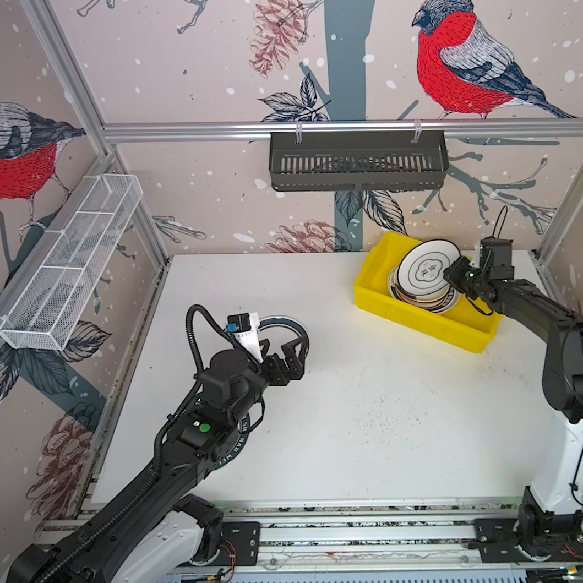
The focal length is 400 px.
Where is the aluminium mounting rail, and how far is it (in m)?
(364, 538), 0.763 m
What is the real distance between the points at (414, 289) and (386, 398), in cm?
30.4
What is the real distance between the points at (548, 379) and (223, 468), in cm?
63.7
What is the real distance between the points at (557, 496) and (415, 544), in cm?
28.1
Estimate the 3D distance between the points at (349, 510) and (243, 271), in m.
0.731
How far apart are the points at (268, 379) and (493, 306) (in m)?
0.457
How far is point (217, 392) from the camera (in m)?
0.581
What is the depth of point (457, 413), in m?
0.915
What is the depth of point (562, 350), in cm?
52.0
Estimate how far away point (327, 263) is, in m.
1.270
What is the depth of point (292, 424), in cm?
91.2
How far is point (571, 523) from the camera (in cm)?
64.9
